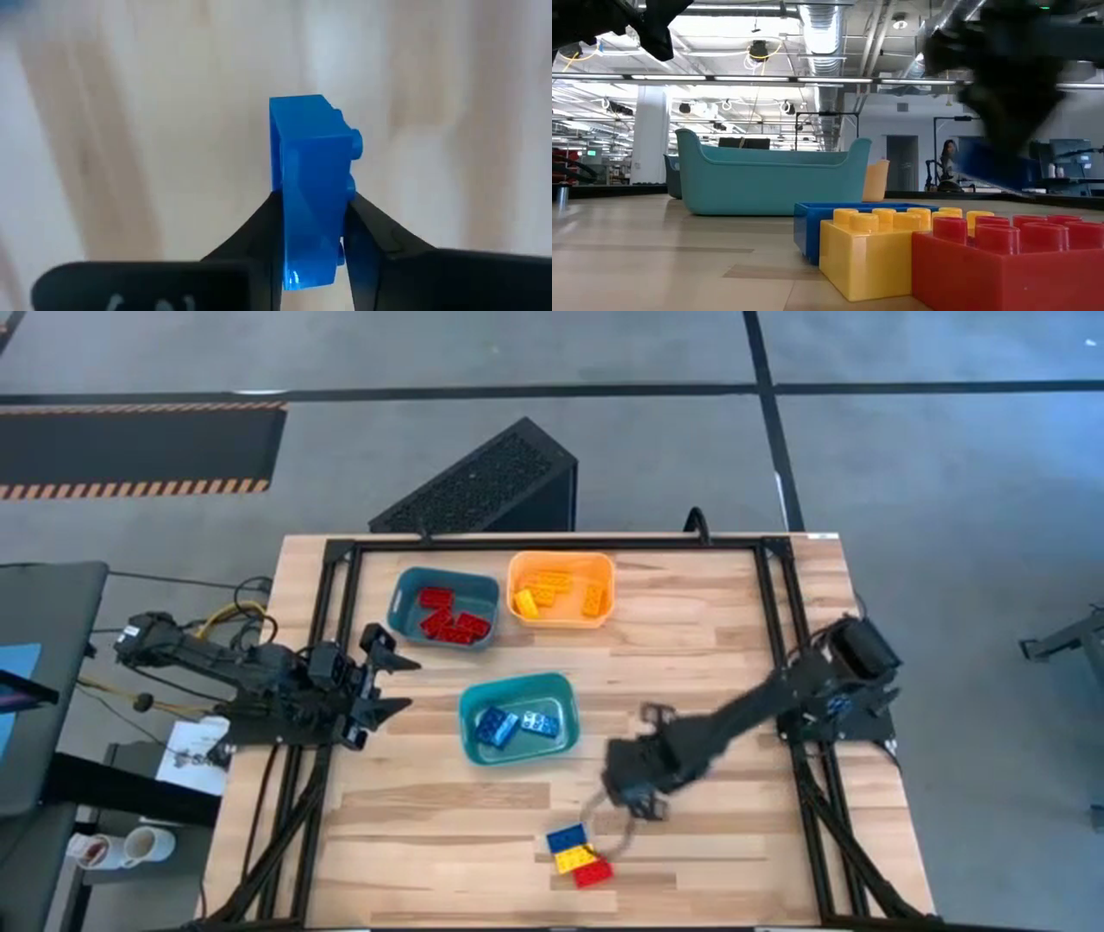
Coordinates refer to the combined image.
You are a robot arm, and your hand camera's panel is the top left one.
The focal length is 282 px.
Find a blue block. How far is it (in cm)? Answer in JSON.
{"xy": [307, 172], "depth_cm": 8.0}
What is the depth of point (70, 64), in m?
0.129
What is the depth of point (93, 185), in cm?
14.4
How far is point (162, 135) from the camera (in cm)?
14.2
